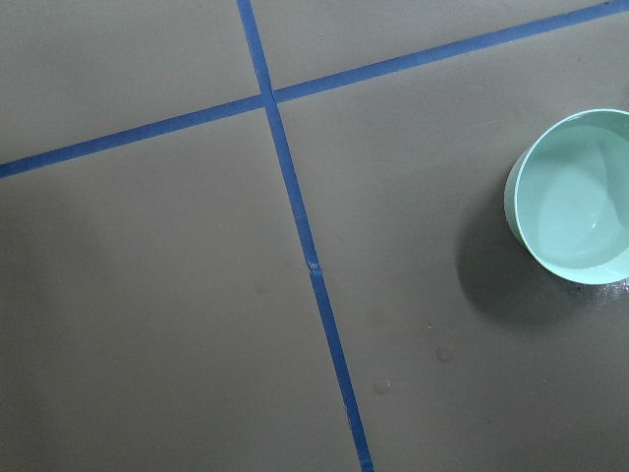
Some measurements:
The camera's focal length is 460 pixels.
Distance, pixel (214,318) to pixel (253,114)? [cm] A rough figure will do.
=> 16 cm
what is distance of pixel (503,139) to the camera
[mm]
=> 351 mm
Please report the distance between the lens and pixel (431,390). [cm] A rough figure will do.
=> 37 cm
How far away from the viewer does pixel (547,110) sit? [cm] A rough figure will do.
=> 35 cm
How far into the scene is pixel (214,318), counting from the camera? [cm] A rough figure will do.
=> 36 cm
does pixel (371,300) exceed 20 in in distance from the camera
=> No
